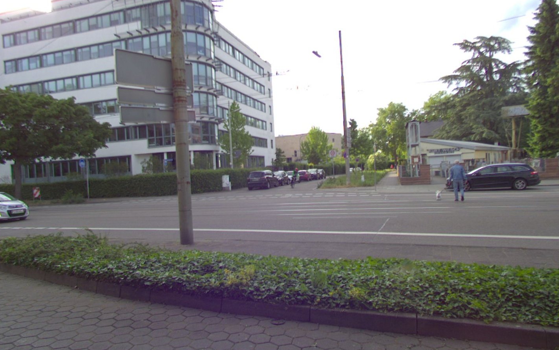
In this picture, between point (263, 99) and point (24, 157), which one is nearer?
point (24, 157)

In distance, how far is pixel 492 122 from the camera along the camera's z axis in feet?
254

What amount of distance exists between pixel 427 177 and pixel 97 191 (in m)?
27.1

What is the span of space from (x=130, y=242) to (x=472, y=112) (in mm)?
70787

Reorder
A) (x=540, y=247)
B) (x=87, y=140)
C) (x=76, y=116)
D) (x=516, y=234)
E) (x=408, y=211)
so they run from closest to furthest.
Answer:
(x=540, y=247) → (x=516, y=234) → (x=408, y=211) → (x=87, y=140) → (x=76, y=116)

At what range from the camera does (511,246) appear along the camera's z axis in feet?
27.0

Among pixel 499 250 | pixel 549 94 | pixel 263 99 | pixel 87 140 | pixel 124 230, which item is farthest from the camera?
pixel 263 99

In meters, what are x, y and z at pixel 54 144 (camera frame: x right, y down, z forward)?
(-17.99, -2.37, 30.56)

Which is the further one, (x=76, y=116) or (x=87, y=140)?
(x=76, y=116)

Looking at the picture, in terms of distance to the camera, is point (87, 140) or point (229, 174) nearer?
point (87, 140)

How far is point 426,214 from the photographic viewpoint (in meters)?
13.1

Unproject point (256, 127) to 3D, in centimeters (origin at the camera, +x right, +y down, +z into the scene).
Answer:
(-397, -772, 6525)

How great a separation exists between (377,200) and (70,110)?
80.9 feet

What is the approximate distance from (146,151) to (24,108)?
13.6 m

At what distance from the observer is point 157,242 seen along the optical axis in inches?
398

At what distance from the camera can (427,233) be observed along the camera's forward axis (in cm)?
1005

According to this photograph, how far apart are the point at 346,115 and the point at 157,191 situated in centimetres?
1637

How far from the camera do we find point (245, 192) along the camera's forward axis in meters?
33.2

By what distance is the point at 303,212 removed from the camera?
15.9 metres

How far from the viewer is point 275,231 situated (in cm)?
1141

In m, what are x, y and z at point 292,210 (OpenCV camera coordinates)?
(0.53, 1.47, 16.87)

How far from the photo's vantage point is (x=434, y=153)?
142ft

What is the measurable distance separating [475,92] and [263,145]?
39.7m
